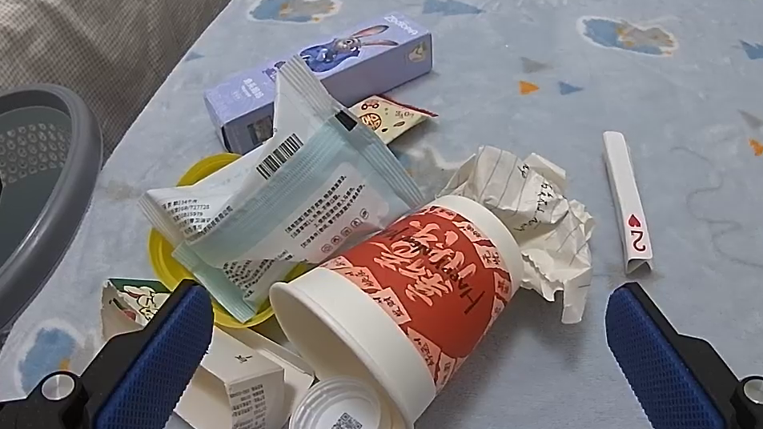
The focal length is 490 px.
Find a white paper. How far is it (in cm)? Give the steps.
Location: (550, 227)
Endpoints: (478, 152), (589, 283)
Size in the image = √((589 - 478)² + (283 - 152)²) = 172 px
True size ≈ 7.0 cm
Distance from the camera = focal length × true size / size in the image = 490 × 7.0 / 172 = 19.9 cm
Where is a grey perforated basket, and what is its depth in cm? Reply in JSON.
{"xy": [38, 134], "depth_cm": 36.3}
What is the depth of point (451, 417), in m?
0.179
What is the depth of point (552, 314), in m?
0.210
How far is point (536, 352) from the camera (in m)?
0.197
